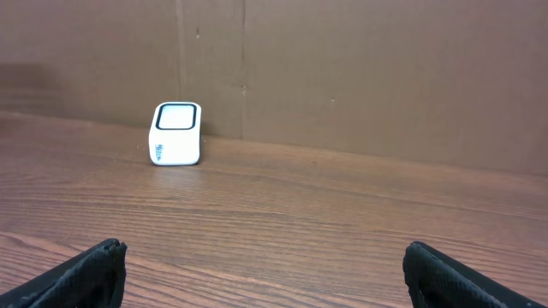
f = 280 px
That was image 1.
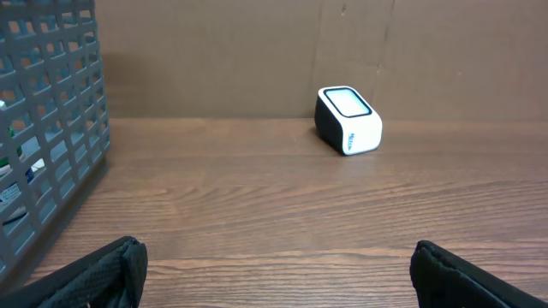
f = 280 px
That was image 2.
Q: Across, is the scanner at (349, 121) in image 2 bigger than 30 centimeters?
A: nope
